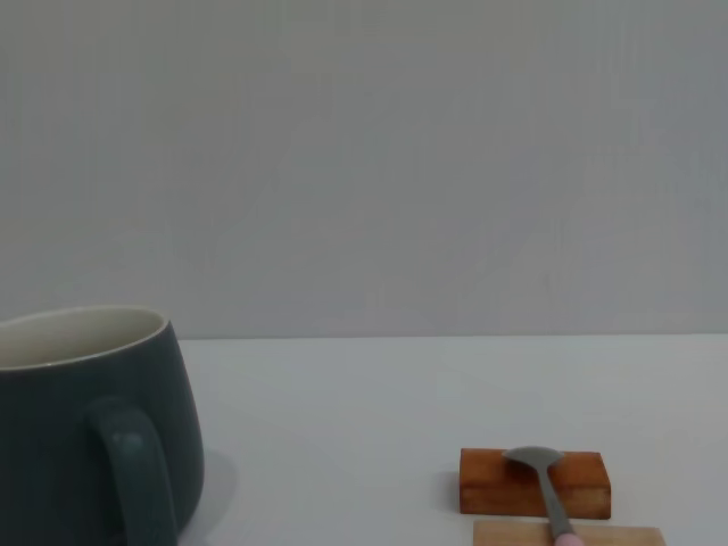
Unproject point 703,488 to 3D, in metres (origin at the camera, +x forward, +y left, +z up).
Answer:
(0.303, -0.145, -0.093)

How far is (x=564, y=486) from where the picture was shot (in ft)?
0.929

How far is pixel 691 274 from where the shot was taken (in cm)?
48.6

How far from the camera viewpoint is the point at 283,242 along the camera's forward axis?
50.6 centimetres

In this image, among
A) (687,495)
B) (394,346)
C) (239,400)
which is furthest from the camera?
(394,346)

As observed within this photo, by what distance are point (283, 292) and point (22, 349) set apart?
24.0 cm

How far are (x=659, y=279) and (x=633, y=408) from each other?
0.140 metres

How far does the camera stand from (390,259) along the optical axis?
0.502 meters

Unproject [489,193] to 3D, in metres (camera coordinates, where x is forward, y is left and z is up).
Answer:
(0.482, -0.083, 0.057)

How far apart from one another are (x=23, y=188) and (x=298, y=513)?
35.4cm

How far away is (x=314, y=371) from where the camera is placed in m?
0.459

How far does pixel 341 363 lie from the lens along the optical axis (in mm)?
471

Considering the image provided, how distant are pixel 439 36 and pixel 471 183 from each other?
3.92 inches

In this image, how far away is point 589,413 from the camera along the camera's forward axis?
379mm

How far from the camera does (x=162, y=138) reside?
19.33 inches

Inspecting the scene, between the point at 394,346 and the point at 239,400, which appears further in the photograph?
the point at 394,346

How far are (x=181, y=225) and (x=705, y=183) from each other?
36.8cm

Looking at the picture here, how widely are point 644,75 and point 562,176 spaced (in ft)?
0.265

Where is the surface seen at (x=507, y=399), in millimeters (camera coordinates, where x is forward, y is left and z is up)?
(400, -79, -73)

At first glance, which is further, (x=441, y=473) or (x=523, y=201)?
(x=523, y=201)

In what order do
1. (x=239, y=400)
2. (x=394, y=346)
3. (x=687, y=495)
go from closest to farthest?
(x=687, y=495), (x=239, y=400), (x=394, y=346)

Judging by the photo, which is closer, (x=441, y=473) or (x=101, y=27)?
(x=441, y=473)

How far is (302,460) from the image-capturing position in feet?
1.121
